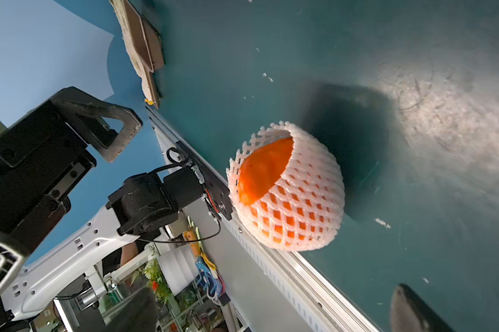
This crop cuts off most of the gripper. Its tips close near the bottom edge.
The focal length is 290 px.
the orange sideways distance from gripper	Left 5 mm
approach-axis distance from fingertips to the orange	113 mm
